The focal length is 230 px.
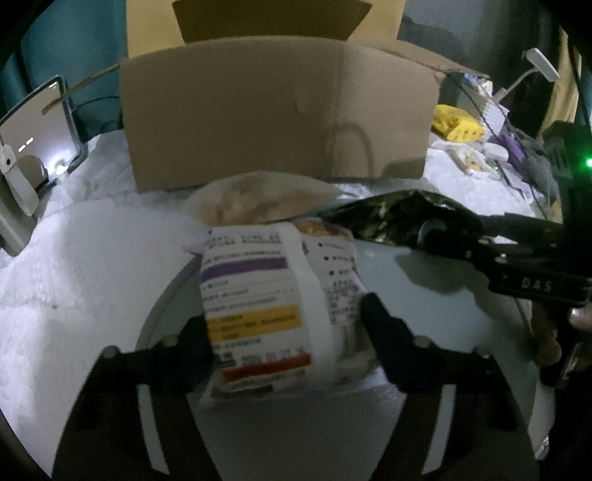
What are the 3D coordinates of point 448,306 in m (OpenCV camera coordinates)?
(0.110, 0.048, 0.129)

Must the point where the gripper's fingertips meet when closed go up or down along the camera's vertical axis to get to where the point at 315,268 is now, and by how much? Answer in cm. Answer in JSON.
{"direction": "up", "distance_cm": 2.1}

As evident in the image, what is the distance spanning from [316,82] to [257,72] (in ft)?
0.134

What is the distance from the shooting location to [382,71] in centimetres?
12.8

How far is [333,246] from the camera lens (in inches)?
4.66

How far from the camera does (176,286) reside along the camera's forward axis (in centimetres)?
13.2

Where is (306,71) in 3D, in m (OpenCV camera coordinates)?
(0.008, -0.111, 0.122)

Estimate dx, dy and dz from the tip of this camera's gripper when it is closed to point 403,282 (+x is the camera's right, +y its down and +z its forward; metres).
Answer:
(0.075, -0.005, 0.010)

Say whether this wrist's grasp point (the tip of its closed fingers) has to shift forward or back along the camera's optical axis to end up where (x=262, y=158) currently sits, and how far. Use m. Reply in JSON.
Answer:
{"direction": "forward", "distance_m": 0.026}

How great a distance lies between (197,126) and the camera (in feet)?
0.423

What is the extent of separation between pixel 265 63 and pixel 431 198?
0.147 metres

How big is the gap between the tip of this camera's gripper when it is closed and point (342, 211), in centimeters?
7.0

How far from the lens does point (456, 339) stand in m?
0.114

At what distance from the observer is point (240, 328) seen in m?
0.081

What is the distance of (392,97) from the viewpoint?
0.470 feet

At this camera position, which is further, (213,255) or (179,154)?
(179,154)

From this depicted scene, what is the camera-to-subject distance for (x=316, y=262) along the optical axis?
0.106m

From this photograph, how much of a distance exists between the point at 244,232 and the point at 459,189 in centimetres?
26.9

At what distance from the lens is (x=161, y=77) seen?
10.0 centimetres

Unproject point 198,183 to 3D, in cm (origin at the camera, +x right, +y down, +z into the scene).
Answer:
(-7.2, -4.1, 15.6)

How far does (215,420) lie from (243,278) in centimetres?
7.9

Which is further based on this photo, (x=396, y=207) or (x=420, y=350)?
(x=396, y=207)

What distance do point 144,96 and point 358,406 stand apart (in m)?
0.227

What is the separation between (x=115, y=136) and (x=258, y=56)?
0.303 meters

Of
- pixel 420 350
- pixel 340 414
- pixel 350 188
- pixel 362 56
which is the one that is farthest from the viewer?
pixel 350 188

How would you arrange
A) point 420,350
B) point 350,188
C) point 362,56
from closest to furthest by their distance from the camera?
point 420,350 < point 362,56 < point 350,188

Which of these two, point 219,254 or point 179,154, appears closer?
point 219,254
